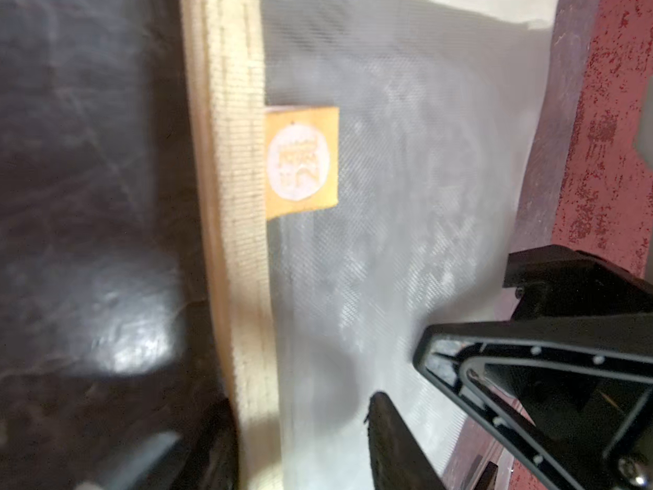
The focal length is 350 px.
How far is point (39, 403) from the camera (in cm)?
6.1
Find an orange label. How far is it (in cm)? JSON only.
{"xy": [301, 162], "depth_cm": 8.4}
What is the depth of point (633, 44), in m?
0.49
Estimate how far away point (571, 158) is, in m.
0.54
